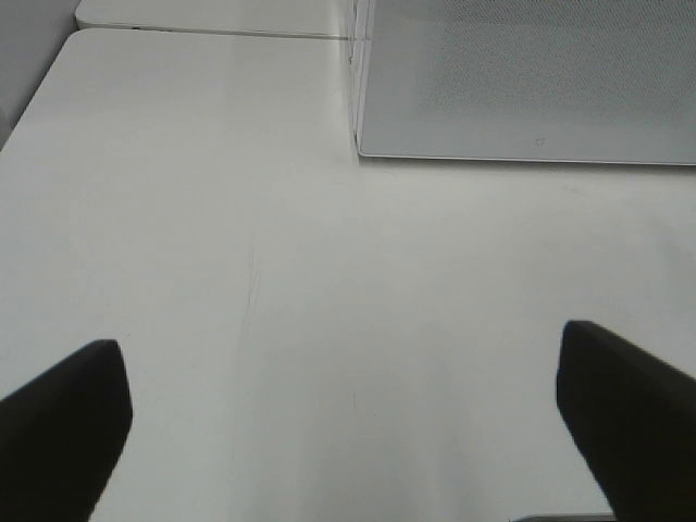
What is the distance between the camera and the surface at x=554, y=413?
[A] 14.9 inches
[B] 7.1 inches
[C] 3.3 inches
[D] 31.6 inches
[A] 14.9 inches
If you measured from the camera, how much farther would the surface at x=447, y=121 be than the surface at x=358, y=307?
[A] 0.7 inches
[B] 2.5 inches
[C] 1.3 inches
[B] 2.5 inches
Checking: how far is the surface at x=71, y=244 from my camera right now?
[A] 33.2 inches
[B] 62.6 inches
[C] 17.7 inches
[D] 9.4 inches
[C] 17.7 inches
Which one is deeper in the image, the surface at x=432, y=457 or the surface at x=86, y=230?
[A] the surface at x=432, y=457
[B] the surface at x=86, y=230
[B] the surface at x=86, y=230
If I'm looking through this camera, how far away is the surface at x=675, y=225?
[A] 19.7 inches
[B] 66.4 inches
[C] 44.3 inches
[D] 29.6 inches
[A] 19.7 inches
